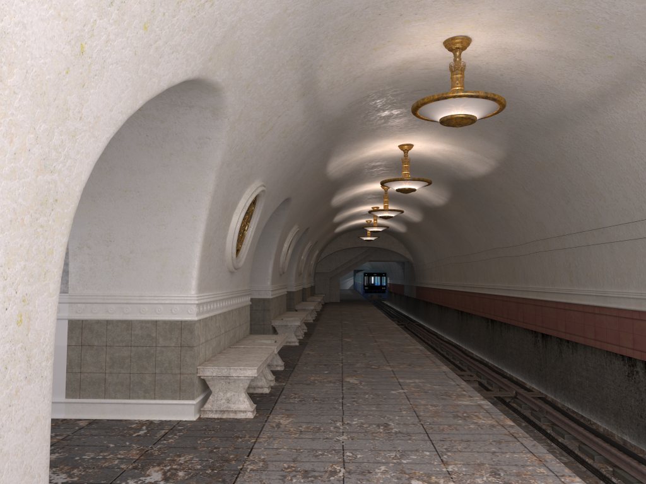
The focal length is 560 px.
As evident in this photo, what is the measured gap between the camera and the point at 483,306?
1623 cm

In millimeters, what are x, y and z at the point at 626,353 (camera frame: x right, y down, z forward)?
(4402, 1623, 8107)

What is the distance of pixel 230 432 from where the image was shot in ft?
16.6

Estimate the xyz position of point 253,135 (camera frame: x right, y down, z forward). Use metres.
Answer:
(-0.72, -1.10, 5.76)

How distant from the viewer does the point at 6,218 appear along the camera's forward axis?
2.34 m

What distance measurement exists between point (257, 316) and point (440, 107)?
22.6ft

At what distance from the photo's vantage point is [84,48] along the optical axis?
2529 mm

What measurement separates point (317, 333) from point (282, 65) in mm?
9826

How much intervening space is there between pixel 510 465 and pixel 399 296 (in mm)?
36749

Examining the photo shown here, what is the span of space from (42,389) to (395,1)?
418 centimetres

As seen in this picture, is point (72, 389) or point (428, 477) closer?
point (428, 477)

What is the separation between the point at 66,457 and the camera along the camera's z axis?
4.34m

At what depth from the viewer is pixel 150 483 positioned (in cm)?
381

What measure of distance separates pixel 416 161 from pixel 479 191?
159cm

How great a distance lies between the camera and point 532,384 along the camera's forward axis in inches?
488

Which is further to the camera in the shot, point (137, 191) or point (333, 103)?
point (333, 103)

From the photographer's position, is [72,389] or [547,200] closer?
[72,389]

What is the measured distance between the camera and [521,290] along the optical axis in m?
12.8

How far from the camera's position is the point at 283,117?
621 cm

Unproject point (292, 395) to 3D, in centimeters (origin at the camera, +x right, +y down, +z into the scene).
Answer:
(-36, 183, 666)

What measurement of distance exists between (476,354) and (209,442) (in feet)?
46.1

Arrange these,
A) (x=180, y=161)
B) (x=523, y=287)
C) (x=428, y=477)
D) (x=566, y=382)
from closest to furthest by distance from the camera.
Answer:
(x=428, y=477), (x=180, y=161), (x=566, y=382), (x=523, y=287)

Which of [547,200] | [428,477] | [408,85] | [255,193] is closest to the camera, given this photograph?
[428,477]
